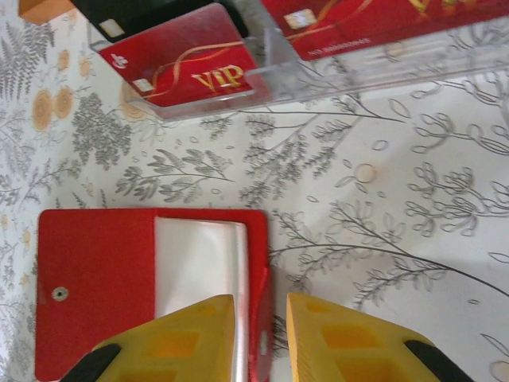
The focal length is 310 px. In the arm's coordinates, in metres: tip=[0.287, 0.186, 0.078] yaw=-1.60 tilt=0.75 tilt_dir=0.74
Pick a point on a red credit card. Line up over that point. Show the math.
Red credit card: pixel (193, 57)
Going straight down, the gripper lands at: (333, 273)
Error right in the image ~ -0.053 m
Error up in the image ~ 0.105 m
Image right, in the arm's axes = (cos(yaw), sin(yaw)) = (cos(-1.60), sin(-1.60)) = (-0.029, -1.000)
Image up, in the arm's axes = (-sin(yaw), cos(yaw)) = (1.000, -0.029)
Move = error right * image right + error up * image up = -0.053 * (-0.029, -1.000) + 0.105 * (1.000, -0.029) = (0.107, 0.050) m
Goal = tip + move = (0.287, 0.186) + (0.107, 0.050) = (0.394, 0.236) m
Distance to move = sqrt(0.107**2 + 0.050**2) = 0.118 m
Lined up before moving (within 0.02 m)? 0.118 >= 0.02, so no
